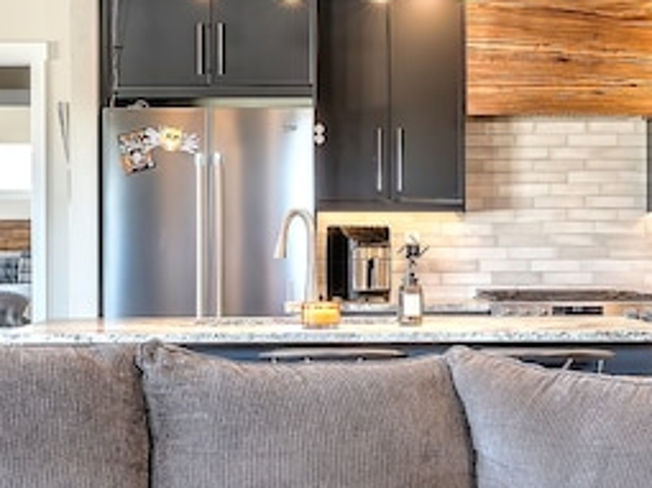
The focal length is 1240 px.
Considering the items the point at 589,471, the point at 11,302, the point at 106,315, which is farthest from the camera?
the point at 11,302

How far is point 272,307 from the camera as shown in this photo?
17.2ft

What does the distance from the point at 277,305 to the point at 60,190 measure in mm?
1493

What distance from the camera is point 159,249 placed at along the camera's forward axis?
521 cm

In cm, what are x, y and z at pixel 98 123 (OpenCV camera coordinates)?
(-97, -51, 534)

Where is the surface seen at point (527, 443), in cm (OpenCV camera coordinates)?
(37, 37, 228)

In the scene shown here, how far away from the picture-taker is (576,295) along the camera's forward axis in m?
5.73

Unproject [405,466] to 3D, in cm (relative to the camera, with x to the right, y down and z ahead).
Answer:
(15, 42, 234)

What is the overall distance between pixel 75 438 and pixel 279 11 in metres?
3.36

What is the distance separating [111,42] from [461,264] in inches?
76.5

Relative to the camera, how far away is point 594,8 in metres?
5.52

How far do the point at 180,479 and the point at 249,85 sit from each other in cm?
325

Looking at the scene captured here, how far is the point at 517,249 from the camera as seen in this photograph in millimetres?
6003

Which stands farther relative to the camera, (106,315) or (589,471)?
(106,315)

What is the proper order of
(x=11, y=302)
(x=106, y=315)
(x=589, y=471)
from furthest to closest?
(x=11, y=302)
(x=106, y=315)
(x=589, y=471)

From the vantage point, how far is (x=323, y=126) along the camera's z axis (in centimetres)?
563

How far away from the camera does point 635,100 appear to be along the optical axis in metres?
5.53

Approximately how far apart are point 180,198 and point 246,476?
2974 mm

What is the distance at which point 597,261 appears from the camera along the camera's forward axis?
19.7 ft

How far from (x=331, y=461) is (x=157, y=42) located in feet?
11.1

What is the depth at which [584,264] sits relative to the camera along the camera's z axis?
5999mm

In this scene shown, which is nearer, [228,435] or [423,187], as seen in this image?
[228,435]
